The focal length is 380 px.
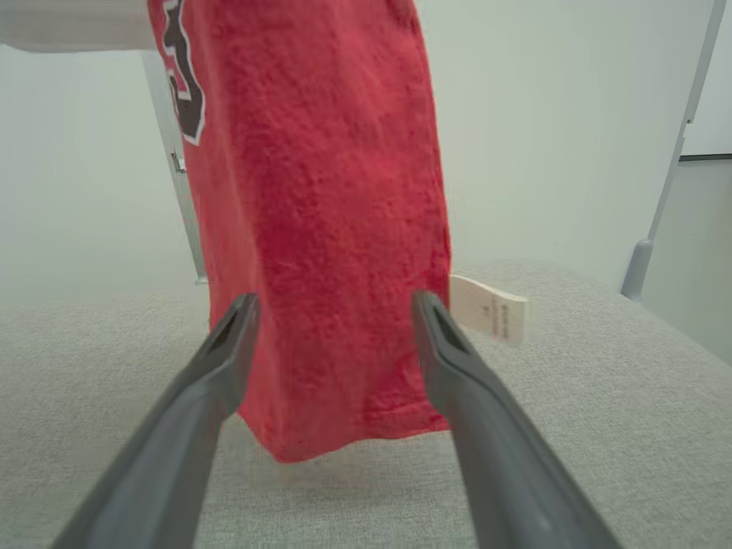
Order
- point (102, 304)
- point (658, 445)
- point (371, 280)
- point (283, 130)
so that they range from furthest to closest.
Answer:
point (102, 304) → point (658, 445) → point (371, 280) → point (283, 130)

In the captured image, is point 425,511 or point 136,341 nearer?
point 425,511

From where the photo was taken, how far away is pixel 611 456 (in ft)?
0.84

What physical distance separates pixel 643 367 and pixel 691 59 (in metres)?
0.74

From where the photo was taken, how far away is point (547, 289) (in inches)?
18.11

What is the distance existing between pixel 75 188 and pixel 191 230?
24.2 centimetres

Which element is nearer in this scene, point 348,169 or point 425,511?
point 348,169

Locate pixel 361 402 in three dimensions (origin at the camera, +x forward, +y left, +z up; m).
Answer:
(0.177, 0.002, -0.060)

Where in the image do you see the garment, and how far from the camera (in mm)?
[322,229], 149 mm

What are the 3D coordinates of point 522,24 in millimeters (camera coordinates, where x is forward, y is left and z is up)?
(681, -274, 439)

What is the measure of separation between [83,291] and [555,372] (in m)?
0.88

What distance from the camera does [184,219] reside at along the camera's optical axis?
2.389 feet

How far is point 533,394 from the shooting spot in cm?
30.3

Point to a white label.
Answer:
(492,312)

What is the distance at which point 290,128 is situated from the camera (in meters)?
0.14

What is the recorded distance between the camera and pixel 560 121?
767mm

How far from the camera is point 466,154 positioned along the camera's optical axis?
76.6cm

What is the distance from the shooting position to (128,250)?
2.412 feet

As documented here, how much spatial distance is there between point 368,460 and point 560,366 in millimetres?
187
